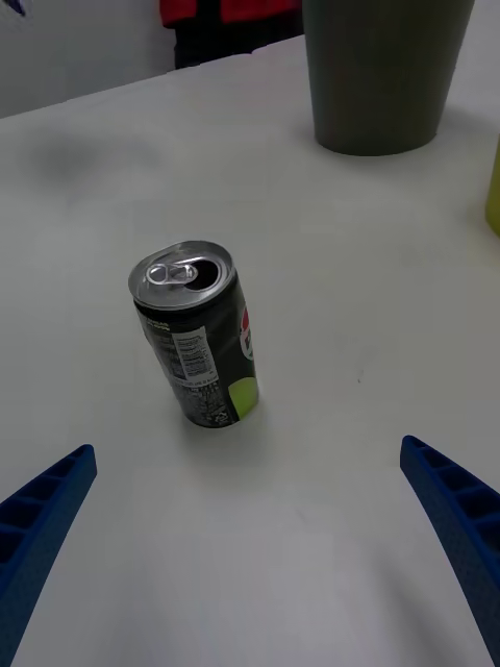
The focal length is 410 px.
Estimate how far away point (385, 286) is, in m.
0.324
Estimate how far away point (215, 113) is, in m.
0.673
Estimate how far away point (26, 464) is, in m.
0.239
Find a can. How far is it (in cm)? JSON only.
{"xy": [195, 311], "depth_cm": 18.3}
